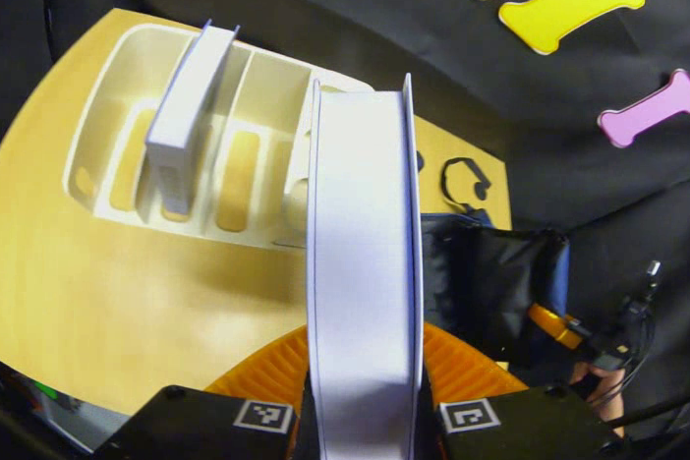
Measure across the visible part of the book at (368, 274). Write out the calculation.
Actual span ≈ 3.9 cm
Edges: (307, 276), (422, 274)
Span in pixels = √((422 - 307)² + (276 - 274)²) = 115 px
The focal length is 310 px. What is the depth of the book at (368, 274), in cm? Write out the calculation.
Depth = focal length · actual span / span in pixels = 310 · 3.9 / 115 = 10.5 cm
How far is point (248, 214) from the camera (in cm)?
41.7
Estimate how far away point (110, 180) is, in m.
0.316
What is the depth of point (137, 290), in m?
0.299
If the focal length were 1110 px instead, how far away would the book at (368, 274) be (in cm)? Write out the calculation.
Depth = focal length · actual span / span in pixels = 1110 · 3.9 / 115 = 37.6 cm
